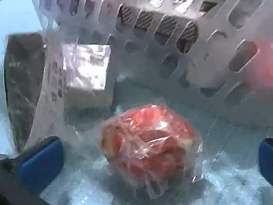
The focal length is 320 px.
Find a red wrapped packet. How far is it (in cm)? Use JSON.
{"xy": [151, 149], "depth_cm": 13.5}
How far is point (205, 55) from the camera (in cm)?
18.0
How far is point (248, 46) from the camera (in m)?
0.16
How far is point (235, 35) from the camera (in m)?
0.16
